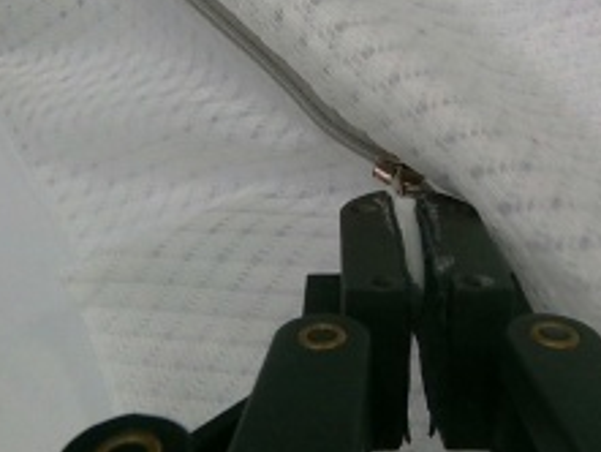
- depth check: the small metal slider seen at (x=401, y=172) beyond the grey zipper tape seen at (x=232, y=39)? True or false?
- false
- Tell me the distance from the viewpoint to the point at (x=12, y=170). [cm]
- Measured from the camera, the point at (x=12, y=170) is 18.1 cm away.
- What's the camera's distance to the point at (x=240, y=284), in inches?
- The estimated depth of the point at (x=240, y=284) from the camera is 5.0 in.
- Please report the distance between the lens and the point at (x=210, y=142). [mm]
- From the viewpoint of this photo, the point at (x=210, y=142) is 150 mm away.
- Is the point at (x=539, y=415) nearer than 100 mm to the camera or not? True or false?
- true
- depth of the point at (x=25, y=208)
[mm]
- Measured from the camera, the point at (x=25, y=208) is 174 mm away.
